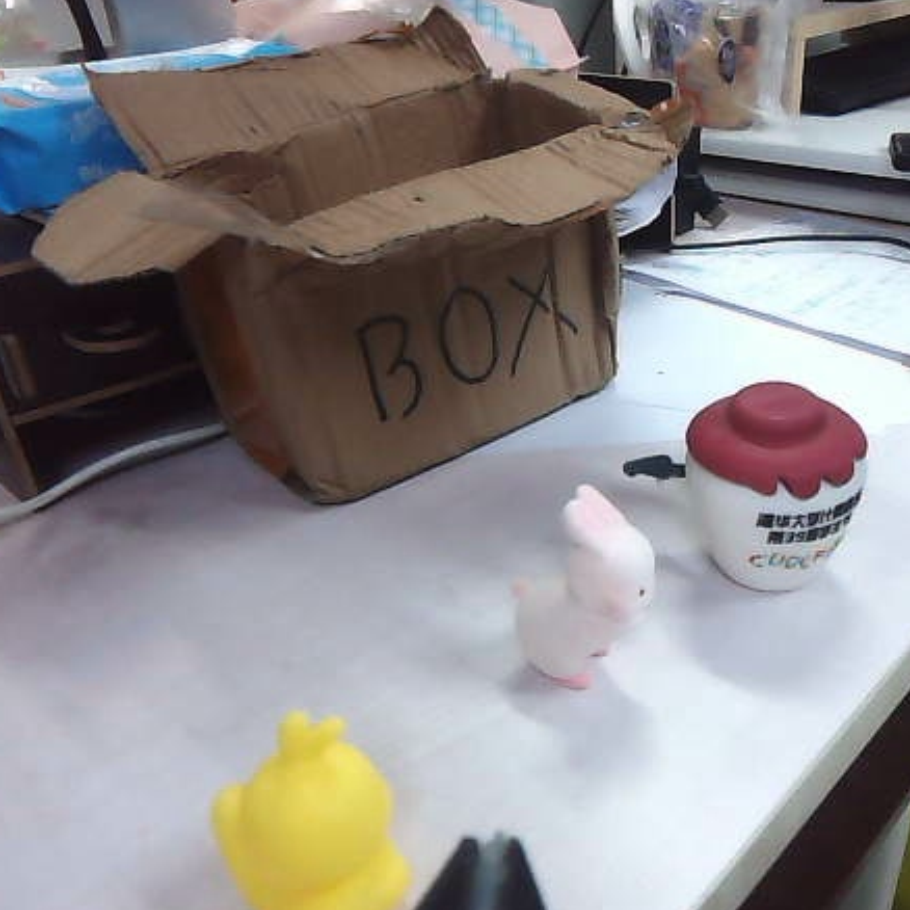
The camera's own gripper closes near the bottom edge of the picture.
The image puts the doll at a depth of 11.7in.
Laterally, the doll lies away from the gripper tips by 0.3in right.
